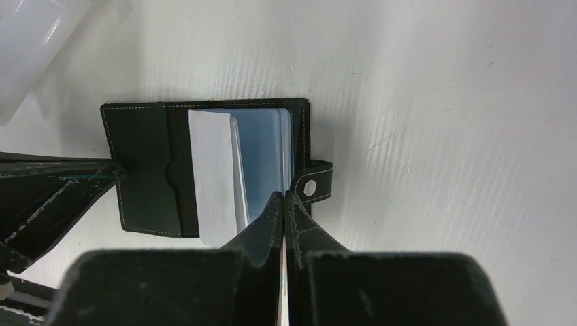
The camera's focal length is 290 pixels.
[request] Find the depth of the point at <564, 106>. Measure in cm. Roughly is fine.
[reply] roughly 16 cm
[request] How much distance separates the camera from the point at <388, 72> (cm)? Roughly is fine.
[reply] roughly 18 cm
[request] How far away does the point at <311, 141> sit from the point where this was shot (cm)? Roughly is fine.
[reply] roughly 20 cm
[request] depth of the point at <333, 99>
Measure in cm. Roughly is fine.
[reply] roughly 19 cm
[request] Distance, the point at <497, 212> to the point at <388, 72> (cm)? Roughly is fine.
[reply] roughly 11 cm
[request] the camera and the point at <51, 237> less than 50 cm apart? Write 1 for yes and 0 for no.
[reply] 1
[request] What's the depth of the point at <497, 212> in this frame (cm)? Roughly is fine.
[reply] roughly 19 cm
[request] How far is it from the point at <333, 99> over to the point at <564, 106> (cm)? Roughly is fine.
[reply] roughly 13 cm
